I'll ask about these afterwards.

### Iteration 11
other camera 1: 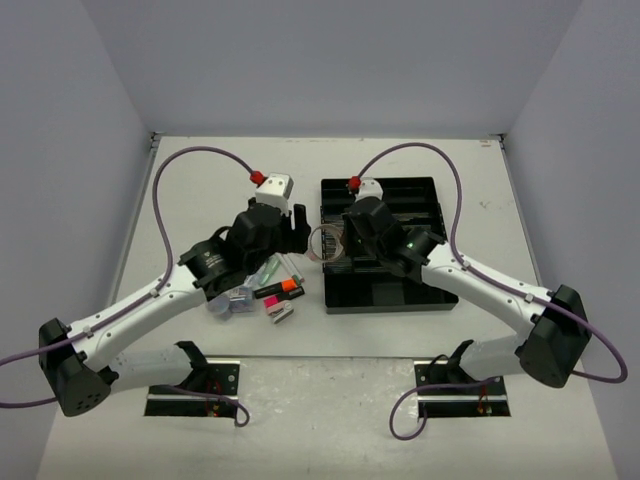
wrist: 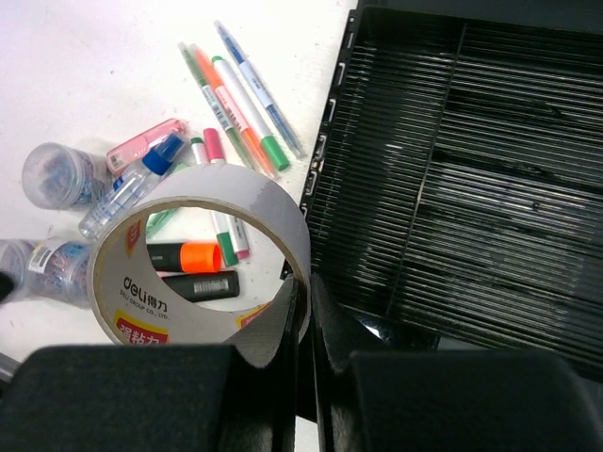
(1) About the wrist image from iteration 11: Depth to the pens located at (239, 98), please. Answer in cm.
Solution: Close to 33.3 centimeters.

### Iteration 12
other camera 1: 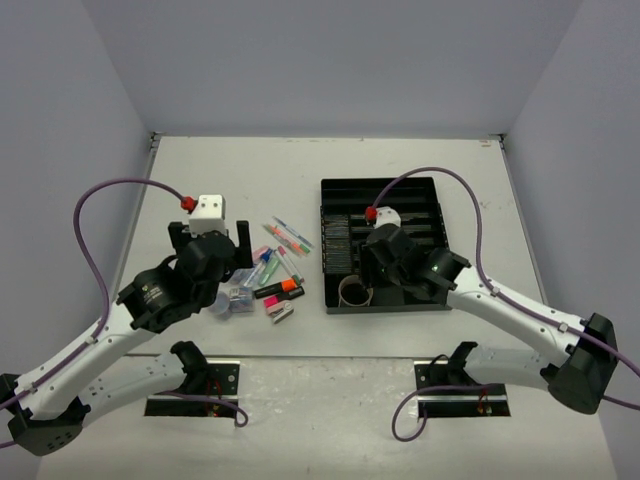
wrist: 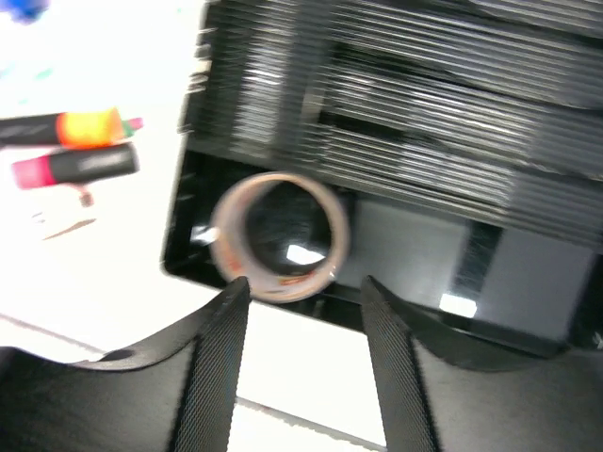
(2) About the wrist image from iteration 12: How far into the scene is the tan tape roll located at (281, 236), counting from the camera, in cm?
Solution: 28.2 centimeters, roughly.
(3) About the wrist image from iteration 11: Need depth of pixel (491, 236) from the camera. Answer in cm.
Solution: Roughly 28.1 centimeters from the viewpoint.

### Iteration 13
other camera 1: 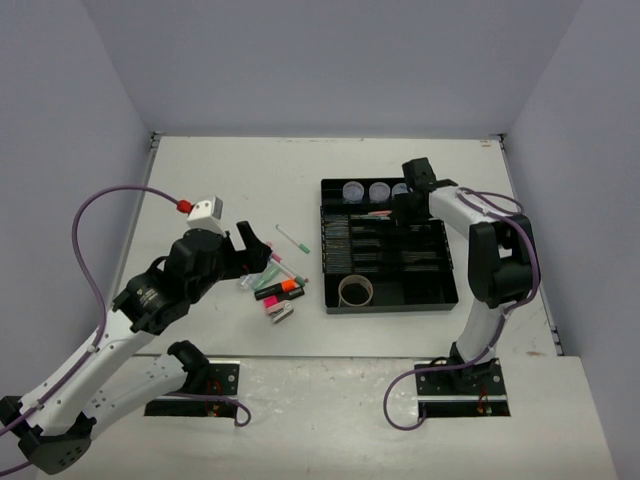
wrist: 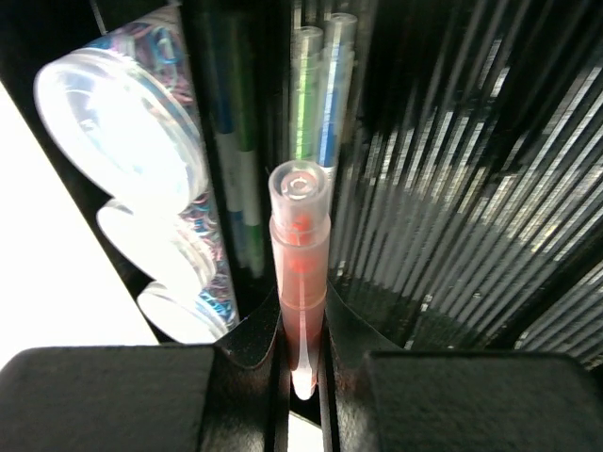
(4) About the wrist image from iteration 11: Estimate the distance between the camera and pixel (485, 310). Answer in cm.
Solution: It's about 28.1 centimeters away.
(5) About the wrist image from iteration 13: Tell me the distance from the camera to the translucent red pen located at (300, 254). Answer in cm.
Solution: Approximately 9.0 centimeters.
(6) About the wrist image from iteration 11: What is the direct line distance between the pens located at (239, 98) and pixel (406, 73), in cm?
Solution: I get 14.6 centimeters.
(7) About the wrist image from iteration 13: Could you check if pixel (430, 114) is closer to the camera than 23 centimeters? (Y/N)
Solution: Y
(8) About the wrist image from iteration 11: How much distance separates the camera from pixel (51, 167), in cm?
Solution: Close to 32.1 centimeters.
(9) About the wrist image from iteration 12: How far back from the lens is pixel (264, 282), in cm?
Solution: It's roughly 26.0 centimeters from the lens.
